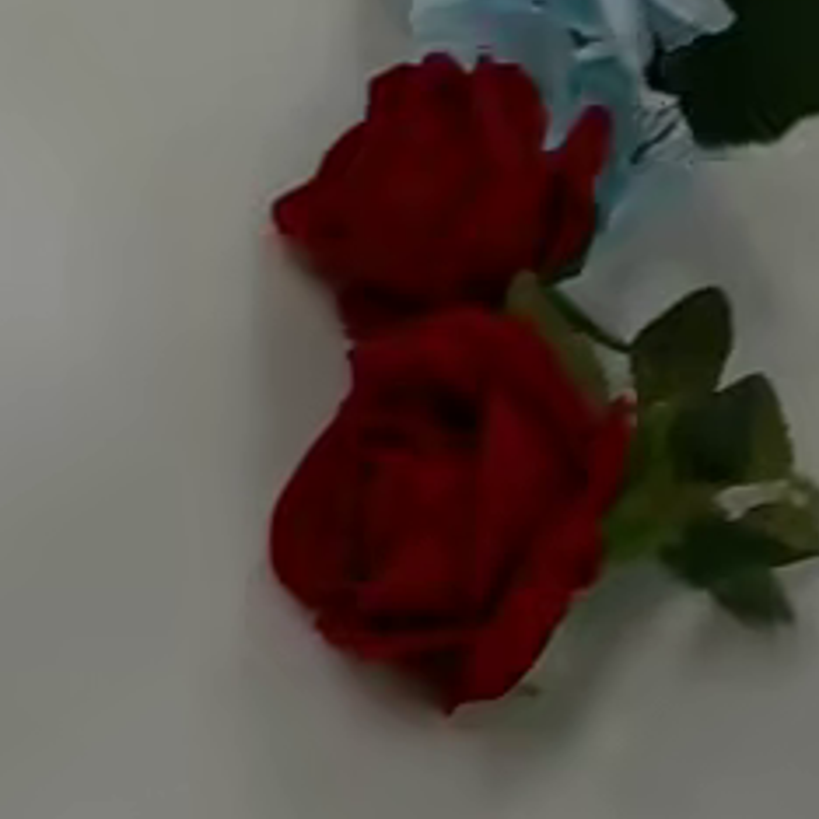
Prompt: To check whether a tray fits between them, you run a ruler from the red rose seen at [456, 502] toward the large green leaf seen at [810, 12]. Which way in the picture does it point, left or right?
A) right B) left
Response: A) right

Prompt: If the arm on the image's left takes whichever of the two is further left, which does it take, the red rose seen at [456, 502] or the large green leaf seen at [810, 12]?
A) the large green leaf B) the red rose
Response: B) the red rose

